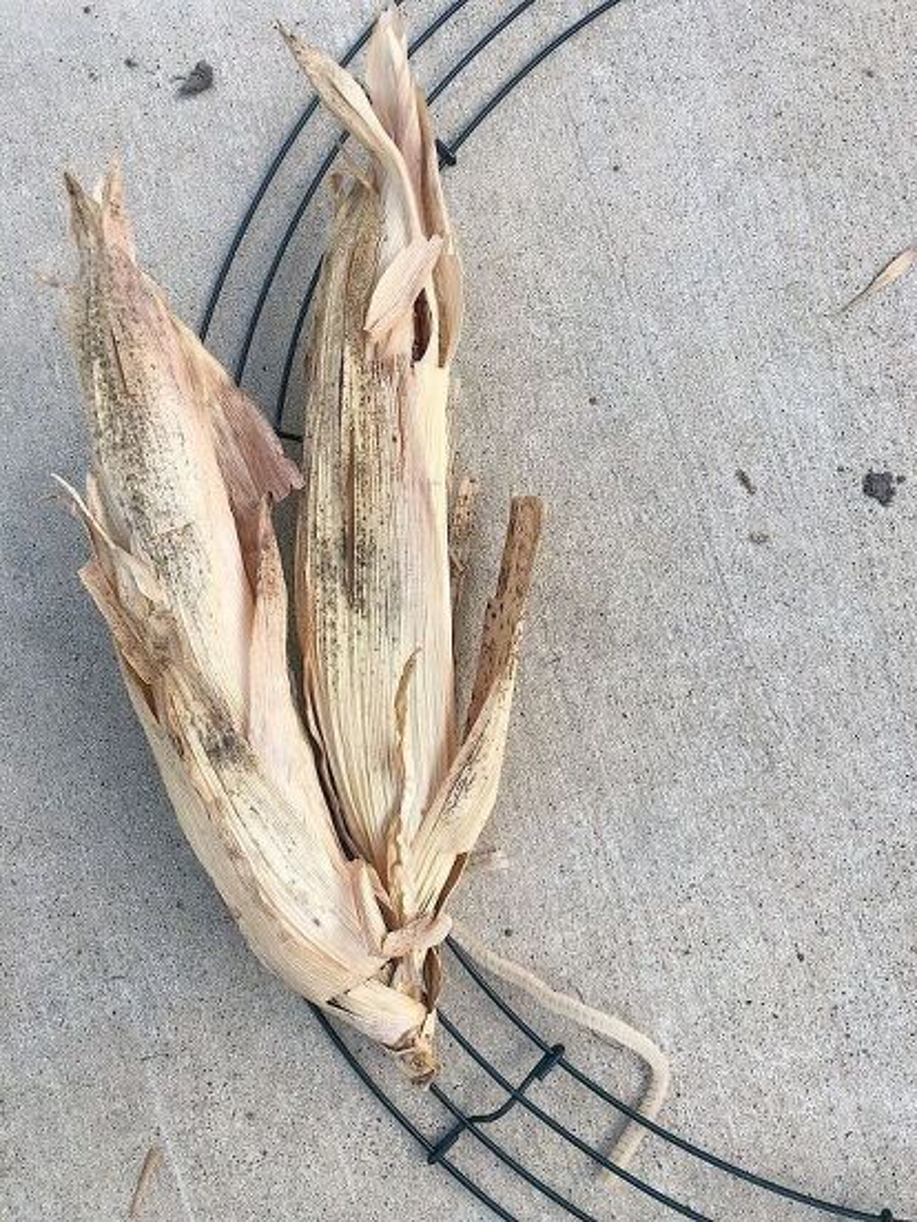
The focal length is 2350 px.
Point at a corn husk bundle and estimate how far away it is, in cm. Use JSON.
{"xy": [359, 581], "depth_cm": 67.8}
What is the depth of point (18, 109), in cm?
75.6
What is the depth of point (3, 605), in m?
0.742
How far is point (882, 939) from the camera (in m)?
0.712
